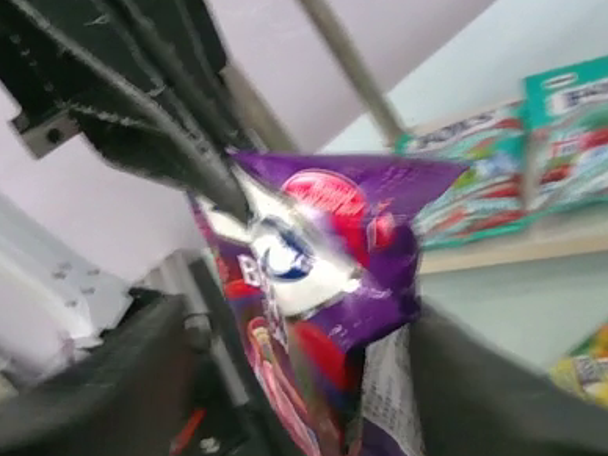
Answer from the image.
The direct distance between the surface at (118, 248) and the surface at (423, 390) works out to 82.7 centimeters.
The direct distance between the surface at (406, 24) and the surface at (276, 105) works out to 23.0 centimeters.
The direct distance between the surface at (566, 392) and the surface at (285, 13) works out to 81.7 centimeters.
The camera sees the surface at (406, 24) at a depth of 90.6 centimeters.
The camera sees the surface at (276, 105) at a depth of 88.3 centimeters.
